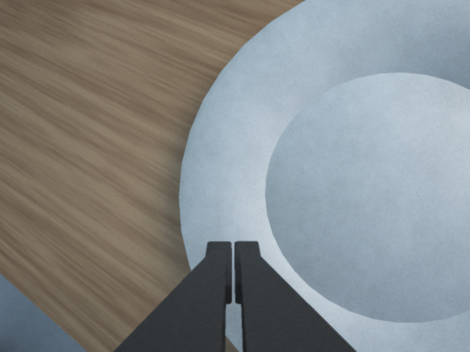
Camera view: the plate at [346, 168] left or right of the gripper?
From what I can see, right.
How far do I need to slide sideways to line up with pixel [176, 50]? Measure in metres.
Roughly 0.037 metres left for pixel [176, 50].
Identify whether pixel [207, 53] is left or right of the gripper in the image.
Should be left.
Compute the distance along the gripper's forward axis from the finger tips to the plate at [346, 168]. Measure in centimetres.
Something like 5.5 centimetres.
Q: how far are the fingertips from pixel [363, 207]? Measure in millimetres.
81 millimetres in a straight line.
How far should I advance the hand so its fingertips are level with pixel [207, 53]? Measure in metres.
Around 0.110 metres forward.
